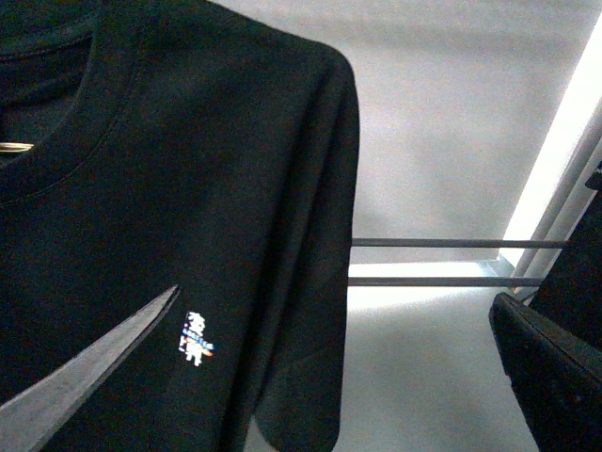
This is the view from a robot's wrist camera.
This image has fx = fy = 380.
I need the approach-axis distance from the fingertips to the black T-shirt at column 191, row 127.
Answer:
11.8 centimeters
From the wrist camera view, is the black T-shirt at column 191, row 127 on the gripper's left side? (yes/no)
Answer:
yes
